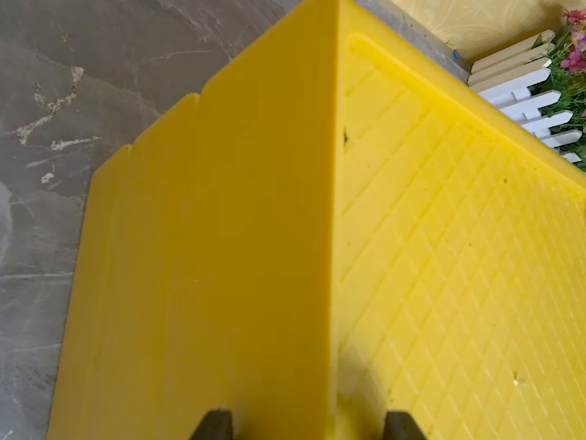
(1) Estimate depth: the point at (524, 373). Report lengths in meters. Tell me briefly.
Solution: About 0.139m.
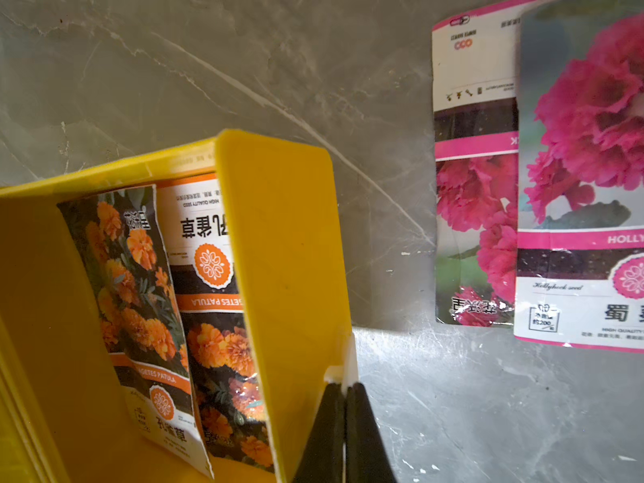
(2) Estimate depth: the point at (126, 349). Report lengths in meters. Tell me briefly.
Solution: About 0.194m.
